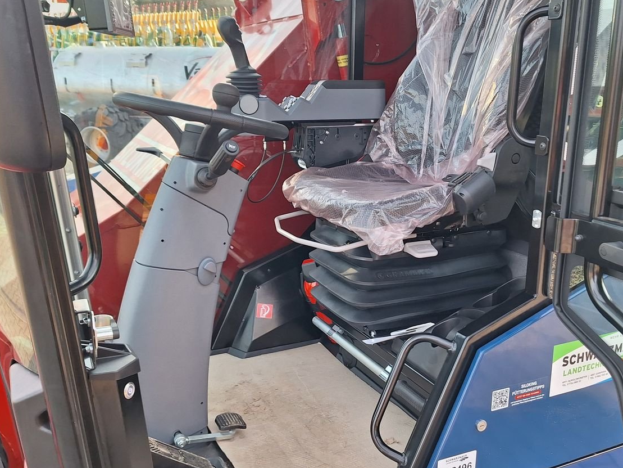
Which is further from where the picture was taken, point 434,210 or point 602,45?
point 434,210

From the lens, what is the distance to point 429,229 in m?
1.91

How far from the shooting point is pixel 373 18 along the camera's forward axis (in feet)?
8.34

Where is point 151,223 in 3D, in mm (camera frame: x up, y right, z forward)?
(29, -449, 1711)

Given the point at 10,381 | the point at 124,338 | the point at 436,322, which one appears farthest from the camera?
the point at 436,322

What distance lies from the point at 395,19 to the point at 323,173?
2.74 ft

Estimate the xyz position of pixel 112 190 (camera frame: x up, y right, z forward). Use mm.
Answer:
(162, -743, 2292)

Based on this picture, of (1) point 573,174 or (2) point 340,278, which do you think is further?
(2) point 340,278

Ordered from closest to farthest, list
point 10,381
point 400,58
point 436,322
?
point 10,381 < point 436,322 < point 400,58

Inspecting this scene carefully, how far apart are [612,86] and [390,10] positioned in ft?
5.45

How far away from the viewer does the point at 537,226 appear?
132cm

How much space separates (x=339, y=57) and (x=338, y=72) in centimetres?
6

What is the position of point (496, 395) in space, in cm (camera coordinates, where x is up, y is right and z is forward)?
(-42, 48, 152)

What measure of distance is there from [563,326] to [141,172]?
1.62 meters

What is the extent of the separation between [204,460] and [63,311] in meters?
0.83

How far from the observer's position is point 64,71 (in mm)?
2403

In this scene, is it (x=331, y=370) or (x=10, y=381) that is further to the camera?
(x=331, y=370)

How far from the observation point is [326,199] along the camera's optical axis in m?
1.92

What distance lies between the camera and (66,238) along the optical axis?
1.23m

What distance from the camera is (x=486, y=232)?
6.63ft

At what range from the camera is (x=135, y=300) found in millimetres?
1695

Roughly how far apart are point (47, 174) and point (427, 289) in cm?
138

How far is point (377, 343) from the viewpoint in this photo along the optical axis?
2027 mm
